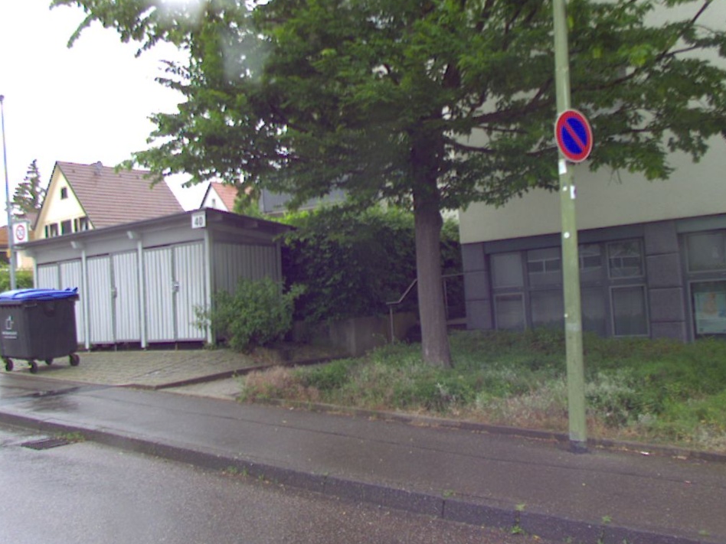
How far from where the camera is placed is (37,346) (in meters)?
11.9

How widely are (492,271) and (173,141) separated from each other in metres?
6.01

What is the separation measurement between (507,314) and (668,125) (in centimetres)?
458

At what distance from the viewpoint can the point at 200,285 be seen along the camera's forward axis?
498 inches

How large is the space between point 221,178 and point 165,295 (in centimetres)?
245

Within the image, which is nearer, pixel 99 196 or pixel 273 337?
pixel 273 337

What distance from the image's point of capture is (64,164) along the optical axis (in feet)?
177

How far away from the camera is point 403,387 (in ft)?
27.3

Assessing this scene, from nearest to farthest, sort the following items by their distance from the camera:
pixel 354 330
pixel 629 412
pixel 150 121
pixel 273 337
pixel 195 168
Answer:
pixel 629 412
pixel 150 121
pixel 195 168
pixel 273 337
pixel 354 330

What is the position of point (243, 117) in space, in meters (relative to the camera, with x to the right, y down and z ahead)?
(-1.32, -1.65, 8.36)

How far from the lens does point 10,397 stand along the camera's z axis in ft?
32.3

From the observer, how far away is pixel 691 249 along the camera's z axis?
1169 cm

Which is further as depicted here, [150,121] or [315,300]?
[315,300]

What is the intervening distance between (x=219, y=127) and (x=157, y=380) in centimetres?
380

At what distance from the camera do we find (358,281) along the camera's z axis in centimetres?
1343

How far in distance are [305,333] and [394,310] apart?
175cm

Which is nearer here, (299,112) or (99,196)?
(299,112)

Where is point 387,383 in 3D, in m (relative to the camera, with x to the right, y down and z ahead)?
(0.25, 1.20, 8.47)

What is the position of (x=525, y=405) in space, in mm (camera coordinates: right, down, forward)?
(1503, 1217, 7222)

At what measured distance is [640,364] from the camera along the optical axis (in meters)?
9.19

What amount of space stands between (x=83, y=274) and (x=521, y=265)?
324 inches

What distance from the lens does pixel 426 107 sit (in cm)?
737

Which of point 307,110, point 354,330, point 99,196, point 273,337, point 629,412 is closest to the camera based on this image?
point 629,412
